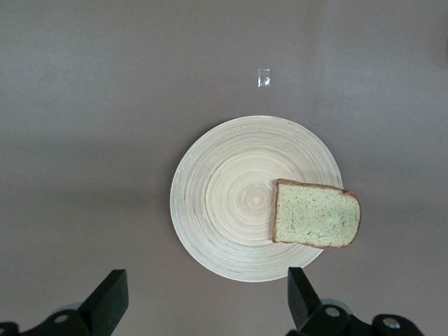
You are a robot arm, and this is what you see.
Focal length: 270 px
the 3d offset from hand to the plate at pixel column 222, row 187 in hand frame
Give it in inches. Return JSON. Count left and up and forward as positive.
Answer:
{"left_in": -0.2, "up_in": 0.2, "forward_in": 12.7}
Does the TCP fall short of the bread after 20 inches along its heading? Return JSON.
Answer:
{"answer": false}
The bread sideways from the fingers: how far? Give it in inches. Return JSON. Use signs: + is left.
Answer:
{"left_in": -6.5}
